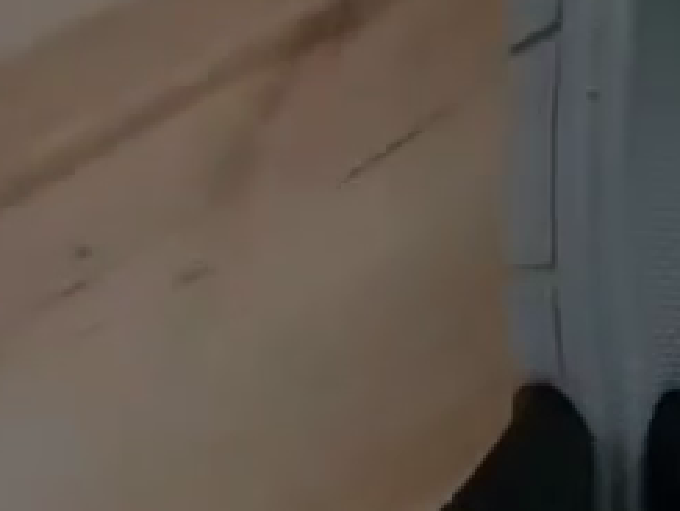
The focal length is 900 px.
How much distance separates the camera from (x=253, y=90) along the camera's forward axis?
7.28 inches

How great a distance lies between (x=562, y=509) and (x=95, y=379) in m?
0.12

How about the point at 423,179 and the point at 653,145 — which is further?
the point at 423,179

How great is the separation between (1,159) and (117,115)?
22 mm

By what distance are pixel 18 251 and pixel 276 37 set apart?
0.206 ft

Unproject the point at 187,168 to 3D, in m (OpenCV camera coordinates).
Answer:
(-0.028, -0.017, 0.183)

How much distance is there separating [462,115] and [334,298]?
0.05 meters

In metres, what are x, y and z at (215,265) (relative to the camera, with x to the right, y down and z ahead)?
(-0.023, 0.002, 0.181)

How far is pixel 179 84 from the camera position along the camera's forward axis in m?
0.18

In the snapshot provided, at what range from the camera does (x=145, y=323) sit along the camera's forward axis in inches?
7.07

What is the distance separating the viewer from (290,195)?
183 millimetres

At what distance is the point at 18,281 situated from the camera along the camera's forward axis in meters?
0.18

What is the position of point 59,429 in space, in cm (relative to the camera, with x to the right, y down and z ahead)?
(-5.0, 3.2, 17.7)

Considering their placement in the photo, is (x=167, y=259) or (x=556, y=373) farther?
(x=167, y=259)

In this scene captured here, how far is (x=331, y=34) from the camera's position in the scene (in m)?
0.19

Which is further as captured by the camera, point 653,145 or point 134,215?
point 134,215

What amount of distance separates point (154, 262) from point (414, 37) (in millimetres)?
68

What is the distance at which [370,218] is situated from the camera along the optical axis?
0.18m

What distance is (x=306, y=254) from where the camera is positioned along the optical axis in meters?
0.18

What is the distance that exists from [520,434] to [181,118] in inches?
4.55

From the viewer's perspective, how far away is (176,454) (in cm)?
17.7
